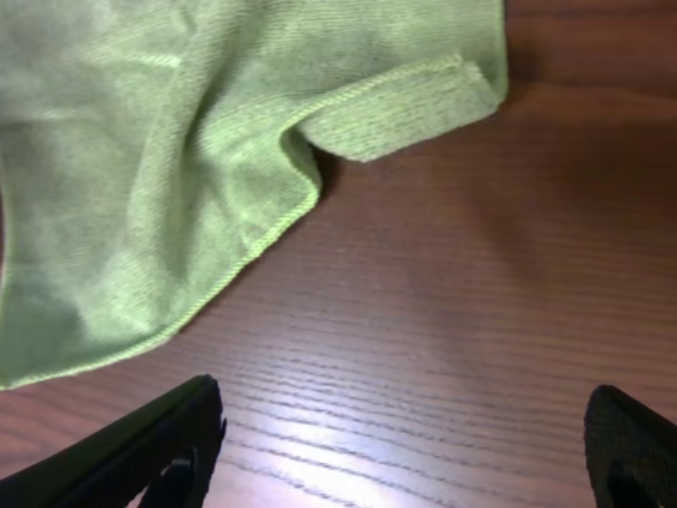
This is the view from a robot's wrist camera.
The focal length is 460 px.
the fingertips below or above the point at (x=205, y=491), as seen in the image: above
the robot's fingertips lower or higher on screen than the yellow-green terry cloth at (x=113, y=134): lower
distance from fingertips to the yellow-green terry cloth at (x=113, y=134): 219 millimetres
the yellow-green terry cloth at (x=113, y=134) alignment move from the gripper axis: 147 millimetres to the left, 30 millimetres up
